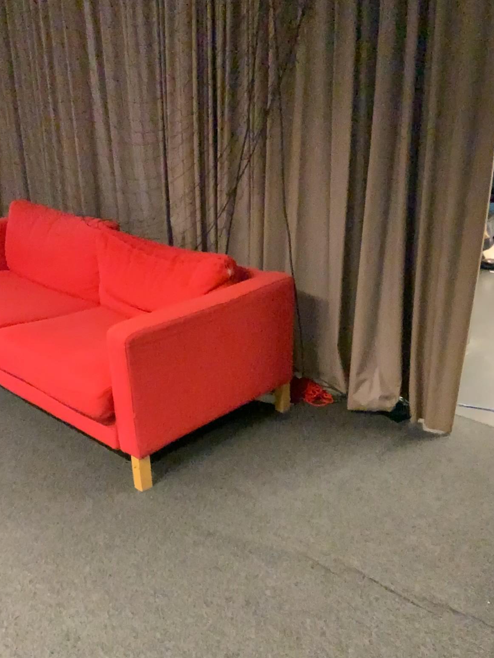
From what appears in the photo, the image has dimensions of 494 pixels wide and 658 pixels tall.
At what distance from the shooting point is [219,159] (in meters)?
3.17

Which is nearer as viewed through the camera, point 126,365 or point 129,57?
point 126,365

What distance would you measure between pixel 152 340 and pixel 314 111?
1.19 meters

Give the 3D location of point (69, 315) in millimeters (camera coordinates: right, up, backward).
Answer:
(-824, 64, -3148)

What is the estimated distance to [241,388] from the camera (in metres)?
2.77

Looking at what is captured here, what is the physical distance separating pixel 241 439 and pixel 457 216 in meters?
1.23

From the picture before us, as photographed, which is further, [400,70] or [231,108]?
[231,108]

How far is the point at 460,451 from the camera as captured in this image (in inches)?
107

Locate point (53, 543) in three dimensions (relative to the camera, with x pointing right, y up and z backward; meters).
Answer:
(-0.64, -0.71, -2.23)

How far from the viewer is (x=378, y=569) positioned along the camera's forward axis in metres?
2.09

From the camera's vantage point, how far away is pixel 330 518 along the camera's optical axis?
7.65ft

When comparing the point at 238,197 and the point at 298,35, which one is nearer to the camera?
the point at 298,35

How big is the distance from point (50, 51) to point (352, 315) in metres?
2.40

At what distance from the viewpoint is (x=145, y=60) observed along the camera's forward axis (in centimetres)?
343

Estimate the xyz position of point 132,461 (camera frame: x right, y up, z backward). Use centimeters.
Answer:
(-42, -49, -248)

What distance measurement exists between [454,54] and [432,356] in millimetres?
1124

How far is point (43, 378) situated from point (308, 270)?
1.22 meters

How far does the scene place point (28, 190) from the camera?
4.47 meters

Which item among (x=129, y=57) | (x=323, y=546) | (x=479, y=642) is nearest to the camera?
(x=479, y=642)

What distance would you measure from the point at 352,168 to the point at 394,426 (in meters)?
1.10

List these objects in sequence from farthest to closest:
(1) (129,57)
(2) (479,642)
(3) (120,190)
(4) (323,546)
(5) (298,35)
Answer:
(3) (120,190), (1) (129,57), (5) (298,35), (4) (323,546), (2) (479,642)

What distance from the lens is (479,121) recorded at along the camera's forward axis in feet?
8.02

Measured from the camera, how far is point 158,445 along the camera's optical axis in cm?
253
